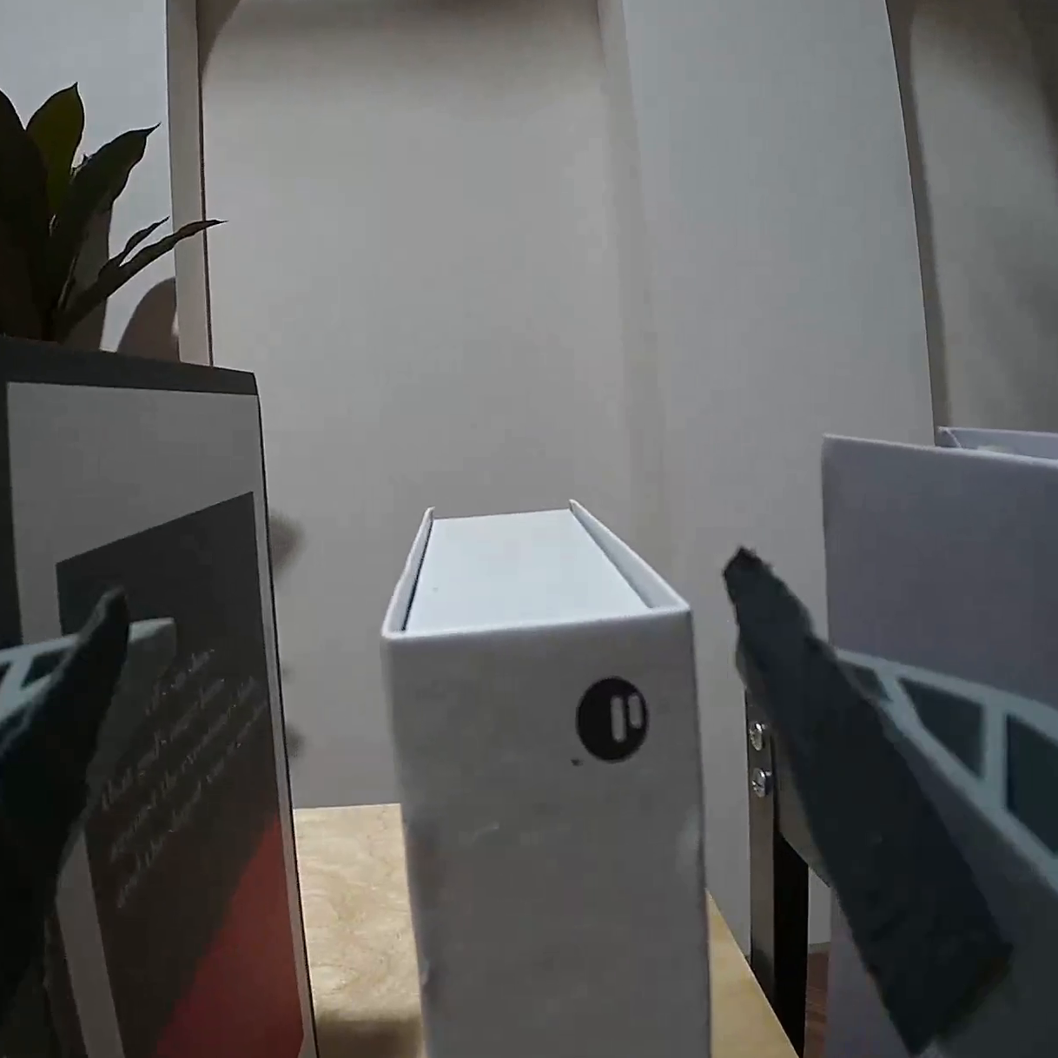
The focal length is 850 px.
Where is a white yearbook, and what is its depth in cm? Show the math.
Pixel: (541, 801)
Opposite edges: (408, 896), (705, 879)
Span in pixels = √((705 − 408)² + (896 − 879)²) = 297 px
True span ≈ 4.5 cm
Distance = focal length × true span / span in pixels = 850 × 4.5 / 297 = 12.9 cm
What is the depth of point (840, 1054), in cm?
17.9
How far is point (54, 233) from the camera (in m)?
1.198
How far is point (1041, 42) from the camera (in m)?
1.647
